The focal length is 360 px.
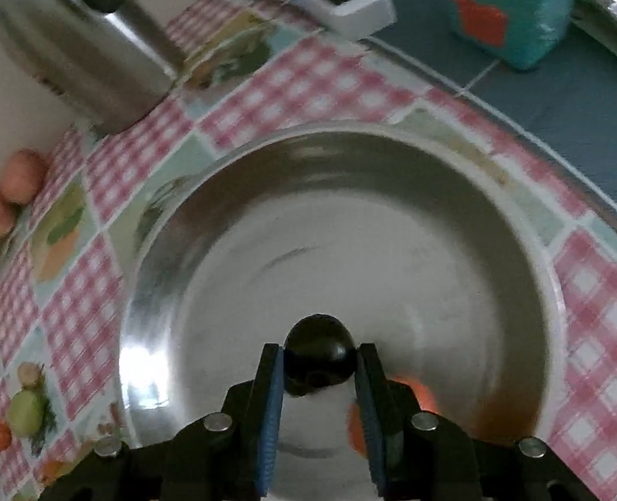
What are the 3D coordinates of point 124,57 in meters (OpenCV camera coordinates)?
(-0.170, -0.179, 0.265)

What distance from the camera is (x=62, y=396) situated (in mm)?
242

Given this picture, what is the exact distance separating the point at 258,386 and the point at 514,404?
0.353 ft

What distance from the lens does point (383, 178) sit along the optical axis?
0.602ft

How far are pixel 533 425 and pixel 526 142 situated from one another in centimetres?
15.1

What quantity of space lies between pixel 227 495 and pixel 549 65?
0.283m

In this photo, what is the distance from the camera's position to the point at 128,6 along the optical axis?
0.798 feet

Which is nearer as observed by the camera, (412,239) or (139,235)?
(412,239)

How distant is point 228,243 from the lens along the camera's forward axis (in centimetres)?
21.7

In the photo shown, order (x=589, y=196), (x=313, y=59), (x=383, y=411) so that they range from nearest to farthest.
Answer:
(x=383, y=411)
(x=589, y=196)
(x=313, y=59)

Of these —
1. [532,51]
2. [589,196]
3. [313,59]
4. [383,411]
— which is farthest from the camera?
[313,59]

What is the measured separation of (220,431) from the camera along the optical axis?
74mm

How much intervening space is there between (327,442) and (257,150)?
0.528ft

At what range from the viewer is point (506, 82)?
189 mm

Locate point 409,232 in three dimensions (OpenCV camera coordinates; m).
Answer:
(0.052, -0.009, 0.179)

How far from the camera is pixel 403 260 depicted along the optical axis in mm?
177

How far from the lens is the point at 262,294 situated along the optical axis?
20.1 cm

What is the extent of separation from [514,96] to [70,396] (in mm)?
403

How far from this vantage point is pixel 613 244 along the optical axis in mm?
136

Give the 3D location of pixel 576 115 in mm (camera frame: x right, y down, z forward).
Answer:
(165, -85, 165)

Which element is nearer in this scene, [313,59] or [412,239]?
[412,239]

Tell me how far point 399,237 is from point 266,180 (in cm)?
8.3
